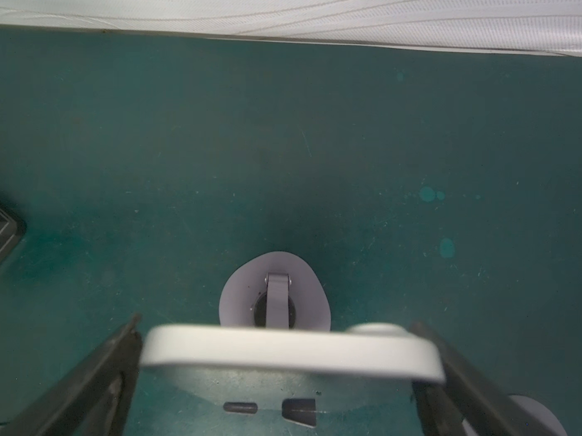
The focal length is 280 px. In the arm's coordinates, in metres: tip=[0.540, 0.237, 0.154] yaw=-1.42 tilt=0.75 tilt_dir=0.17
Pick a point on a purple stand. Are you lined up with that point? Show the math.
Purple stand: pixel (274, 283)
Spot straight below the gripper: (269, 337)
Offset right in the picture ≈ 0.001 m
Offset up in the picture ≈ 0.009 m
Picture right, in the arm's axes = (cos(yaw), sin(yaw)) = (cos(-1.42), sin(-1.42)) = (0.150, -0.989)
Picture up, in the arm's axes = (-sin(yaw), cos(yaw)) = (0.989, 0.150)
Move = offset right × picture right + offset up × picture up = 0.001 × (0.150, -0.989) + 0.009 × (0.989, 0.150) = (0.009, 0.000) m
Goal = tip + move = (0.540, 0.237) + (0.009, 0.000) = (0.549, 0.237) m
Length of the move = √(0.009² + 0.000²) = 0.009 m
Lined up (within 0.02 m)? 0.009 < 0.02, so yes
